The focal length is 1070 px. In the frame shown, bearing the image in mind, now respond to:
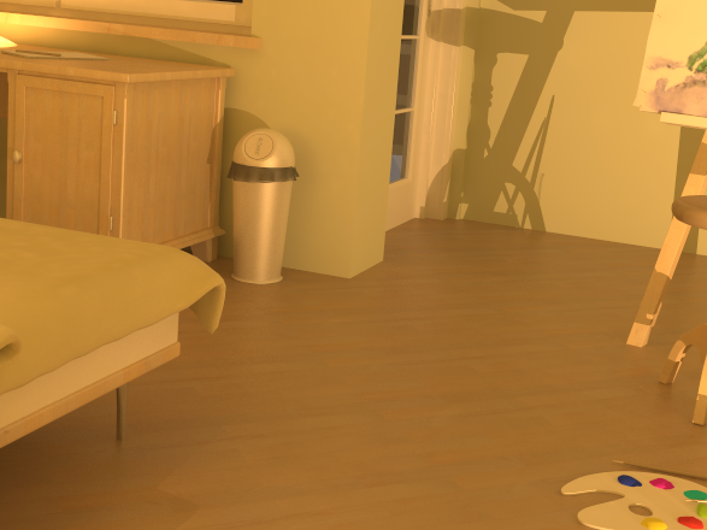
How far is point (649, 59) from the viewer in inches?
130

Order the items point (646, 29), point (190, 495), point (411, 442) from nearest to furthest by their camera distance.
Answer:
1. point (190, 495)
2. point (411, 442)
3. point (646, 29)

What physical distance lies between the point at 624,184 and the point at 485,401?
7.73 ft

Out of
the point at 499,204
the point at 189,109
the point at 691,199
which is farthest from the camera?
the point at 499,204

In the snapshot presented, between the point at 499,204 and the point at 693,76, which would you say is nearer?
the point at 693,76

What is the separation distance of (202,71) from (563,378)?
164 cm

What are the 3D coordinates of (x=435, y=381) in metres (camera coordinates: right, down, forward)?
(0.22, 0.32, 2.93)

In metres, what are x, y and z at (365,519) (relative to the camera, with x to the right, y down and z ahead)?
(0.03, 0.50, 2.14)

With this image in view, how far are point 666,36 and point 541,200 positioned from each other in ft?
5.89

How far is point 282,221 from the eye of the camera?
376 cm

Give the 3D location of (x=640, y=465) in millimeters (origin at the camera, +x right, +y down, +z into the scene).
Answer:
(659, 460, 2454)

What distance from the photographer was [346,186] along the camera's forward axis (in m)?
3.87

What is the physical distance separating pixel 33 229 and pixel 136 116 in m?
1.05

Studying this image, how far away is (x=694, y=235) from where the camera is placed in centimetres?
478

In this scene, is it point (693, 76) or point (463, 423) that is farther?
point (693, 76)

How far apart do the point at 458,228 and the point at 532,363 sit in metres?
1.89

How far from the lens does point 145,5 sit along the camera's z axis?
4.18 m

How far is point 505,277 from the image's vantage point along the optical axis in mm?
4114

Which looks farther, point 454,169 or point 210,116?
point 454,169

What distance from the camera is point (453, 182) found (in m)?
5.14

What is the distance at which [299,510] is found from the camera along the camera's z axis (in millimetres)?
2159

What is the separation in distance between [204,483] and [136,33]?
2266 millimetres

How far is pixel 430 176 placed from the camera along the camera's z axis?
510cm
